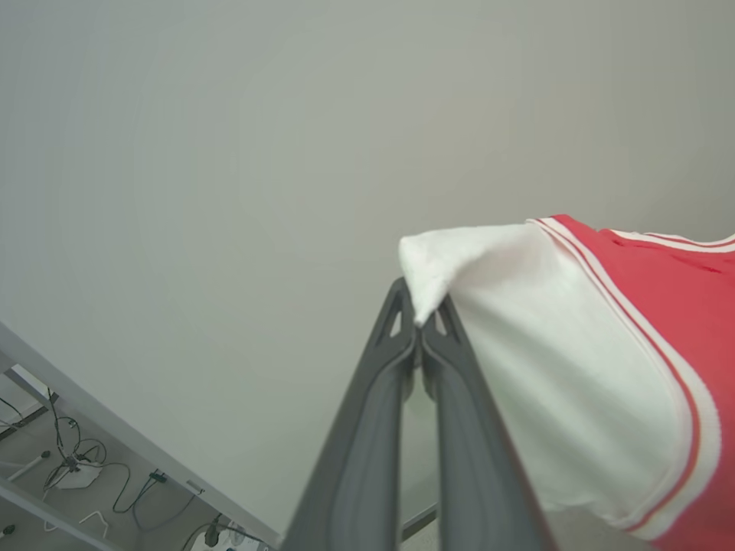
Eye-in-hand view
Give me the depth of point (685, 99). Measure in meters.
Depth: 0.456 meters.
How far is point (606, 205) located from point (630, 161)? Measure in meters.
Roughly 0.067 meters.
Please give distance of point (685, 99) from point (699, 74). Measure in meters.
Around 0.036 meters.
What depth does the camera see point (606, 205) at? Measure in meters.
That's 0.491 meters.
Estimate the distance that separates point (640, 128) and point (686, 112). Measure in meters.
I'd say 0.086 meters.
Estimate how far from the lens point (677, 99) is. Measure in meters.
Roughly 0.453 meters from the viewpoint.
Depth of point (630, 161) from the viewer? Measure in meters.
Roughly 0.472 meters from the viewpoint.
